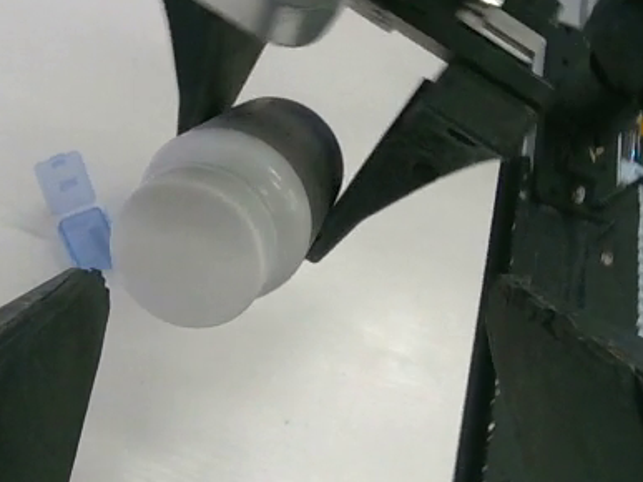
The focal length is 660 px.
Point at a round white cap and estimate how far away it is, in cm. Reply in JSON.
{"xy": [193, 231], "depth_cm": 15.2}
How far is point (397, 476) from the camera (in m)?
0.397
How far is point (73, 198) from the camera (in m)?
0.401
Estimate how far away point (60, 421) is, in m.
0.121
